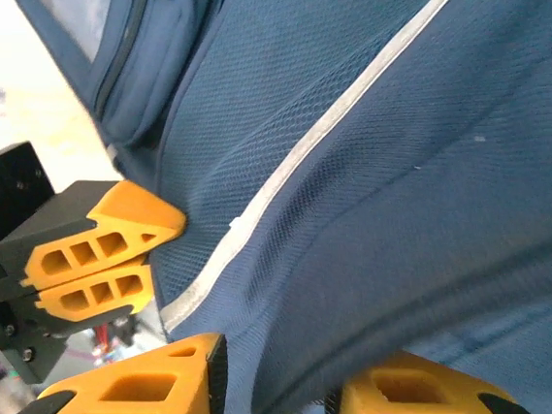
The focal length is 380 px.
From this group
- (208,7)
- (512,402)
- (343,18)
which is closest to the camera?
(512,402)

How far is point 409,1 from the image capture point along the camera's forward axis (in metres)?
0.107

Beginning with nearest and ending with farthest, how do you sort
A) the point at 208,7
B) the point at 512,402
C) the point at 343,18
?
the point at 512,402, the point at 343,18, the point at 208,7

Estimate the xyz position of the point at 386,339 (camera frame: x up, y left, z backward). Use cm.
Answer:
(-2.5, -2.1, -7.1)

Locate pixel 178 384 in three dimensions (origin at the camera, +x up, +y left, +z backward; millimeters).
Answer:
(-31, 17, -66)

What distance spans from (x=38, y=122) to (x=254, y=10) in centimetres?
50.0

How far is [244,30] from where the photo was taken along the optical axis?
0.456 feet

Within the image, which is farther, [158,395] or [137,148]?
[137,148]

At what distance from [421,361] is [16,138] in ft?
2.247

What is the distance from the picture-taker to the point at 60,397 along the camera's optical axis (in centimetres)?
6.2

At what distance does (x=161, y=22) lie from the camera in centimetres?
17.5

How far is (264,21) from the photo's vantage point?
13.4 cm

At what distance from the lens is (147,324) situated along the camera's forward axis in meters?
0.403

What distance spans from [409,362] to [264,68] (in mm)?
104

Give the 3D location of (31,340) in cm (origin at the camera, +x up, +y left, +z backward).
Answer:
(-5.6, 10.2, -15.6)

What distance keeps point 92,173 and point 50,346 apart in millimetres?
315

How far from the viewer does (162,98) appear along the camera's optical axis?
7.33 inches

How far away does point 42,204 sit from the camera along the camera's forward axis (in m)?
0.180

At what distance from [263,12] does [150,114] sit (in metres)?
0.087

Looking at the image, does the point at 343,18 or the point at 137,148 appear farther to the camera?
the point at 137,148

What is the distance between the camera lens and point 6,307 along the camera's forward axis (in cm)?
14.9

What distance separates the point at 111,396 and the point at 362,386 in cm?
4.4

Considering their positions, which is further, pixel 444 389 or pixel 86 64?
pixel 86 64
